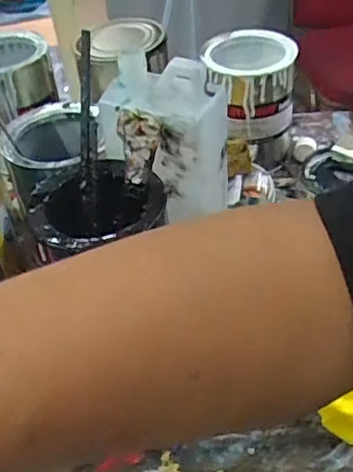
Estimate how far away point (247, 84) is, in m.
0.640
